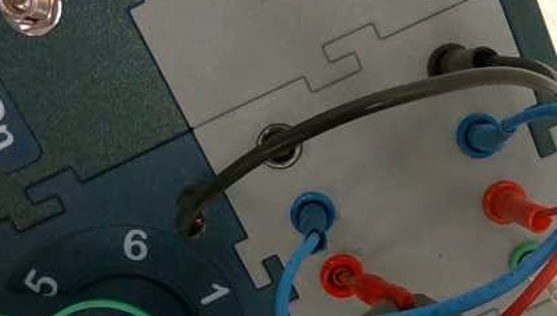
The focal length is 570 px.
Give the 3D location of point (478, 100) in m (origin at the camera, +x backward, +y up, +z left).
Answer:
(-0.168, 0.018, -0.061)

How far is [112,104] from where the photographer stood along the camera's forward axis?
178mm

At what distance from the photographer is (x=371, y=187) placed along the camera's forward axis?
174 mm

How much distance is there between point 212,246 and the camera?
181 millimetres

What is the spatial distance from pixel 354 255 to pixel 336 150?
0.112 feet

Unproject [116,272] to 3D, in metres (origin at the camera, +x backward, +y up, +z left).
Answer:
(-0.185, -0.037, 0.050)

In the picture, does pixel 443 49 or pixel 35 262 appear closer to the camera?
pixel 443 49

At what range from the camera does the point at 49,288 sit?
7.36 inches

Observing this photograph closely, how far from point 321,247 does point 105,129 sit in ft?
0.241

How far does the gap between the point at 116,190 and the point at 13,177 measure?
30mm

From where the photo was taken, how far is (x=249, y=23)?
0.172 metres

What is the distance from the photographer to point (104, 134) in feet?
0.589

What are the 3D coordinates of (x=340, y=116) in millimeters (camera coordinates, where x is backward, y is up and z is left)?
(-169, 12, -19)

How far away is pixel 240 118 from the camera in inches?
6.90

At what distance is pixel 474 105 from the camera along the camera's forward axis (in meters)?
0.168

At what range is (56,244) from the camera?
185 millimetres

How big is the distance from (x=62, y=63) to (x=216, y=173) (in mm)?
53

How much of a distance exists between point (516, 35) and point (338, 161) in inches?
2.59

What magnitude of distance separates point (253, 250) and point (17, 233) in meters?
0.072
